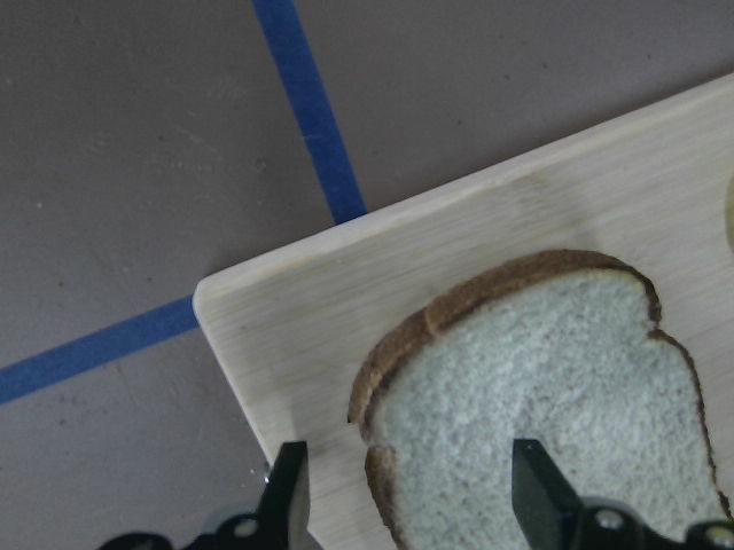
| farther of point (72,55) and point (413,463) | point (413,463) |
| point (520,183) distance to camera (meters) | 0.147 |
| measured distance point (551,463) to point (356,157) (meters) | 0.097 |
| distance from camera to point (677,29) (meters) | 0.157 |
